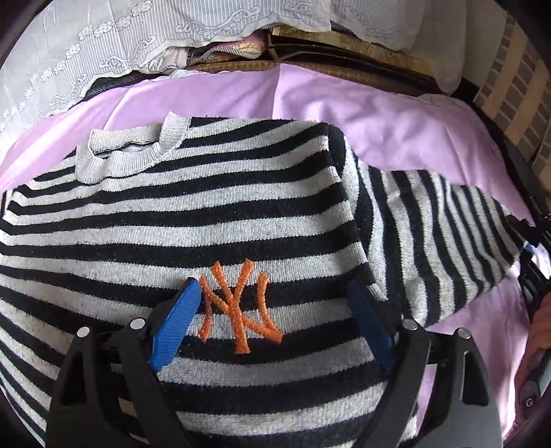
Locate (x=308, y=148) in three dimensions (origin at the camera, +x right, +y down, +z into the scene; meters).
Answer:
(0.025, -0.056, 0.143)

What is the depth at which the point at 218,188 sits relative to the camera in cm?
14.2

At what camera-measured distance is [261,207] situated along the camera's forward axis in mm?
133

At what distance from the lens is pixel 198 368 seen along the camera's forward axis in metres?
0.085

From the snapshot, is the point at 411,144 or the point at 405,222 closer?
the point at 405,222

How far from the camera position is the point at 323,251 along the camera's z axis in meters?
0.120

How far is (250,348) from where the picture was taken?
0.095 metres

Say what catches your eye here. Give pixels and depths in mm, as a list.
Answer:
- orange embroidered logo (235,307): 106 mm
- small black-and-white striped sweater (207,214): 133 mm
- lilac sheet (396,124): 206 mm

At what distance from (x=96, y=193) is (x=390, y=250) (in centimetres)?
24.3

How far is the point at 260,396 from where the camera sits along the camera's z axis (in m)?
0.077

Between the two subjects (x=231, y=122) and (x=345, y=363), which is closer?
(x=345, y=363)

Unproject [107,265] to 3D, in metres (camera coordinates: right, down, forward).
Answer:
(-0.111, 0.026, 0.108)

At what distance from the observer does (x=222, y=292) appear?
10.9 centimetres

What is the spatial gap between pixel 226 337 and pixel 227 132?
16.2 centimetres

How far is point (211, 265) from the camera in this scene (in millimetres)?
117

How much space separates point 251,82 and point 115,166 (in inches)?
7.80

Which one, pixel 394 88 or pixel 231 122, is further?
pixel 394 88

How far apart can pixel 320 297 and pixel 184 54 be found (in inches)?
19.96
